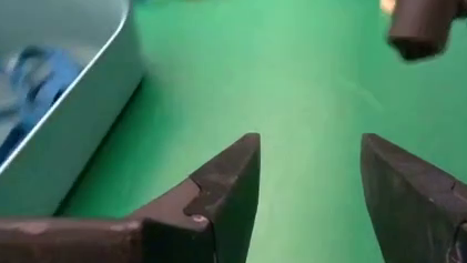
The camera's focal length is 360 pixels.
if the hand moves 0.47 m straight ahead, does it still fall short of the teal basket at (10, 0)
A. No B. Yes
A
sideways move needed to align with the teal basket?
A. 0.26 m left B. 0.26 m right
A
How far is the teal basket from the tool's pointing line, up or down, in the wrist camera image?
0.02 m up.
